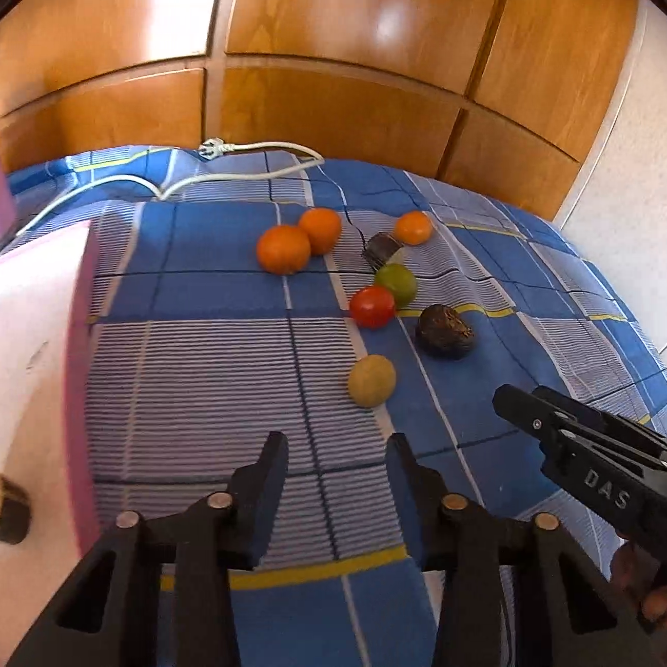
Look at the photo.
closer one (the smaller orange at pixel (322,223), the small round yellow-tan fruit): The small round yellow-tan fruit
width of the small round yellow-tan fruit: 26 mm
